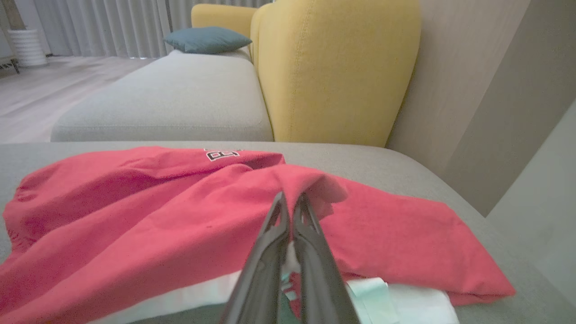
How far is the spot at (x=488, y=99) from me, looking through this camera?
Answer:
38.9cm.
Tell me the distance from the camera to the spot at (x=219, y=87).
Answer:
76.3cm.
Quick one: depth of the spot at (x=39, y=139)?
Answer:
106.7cm.
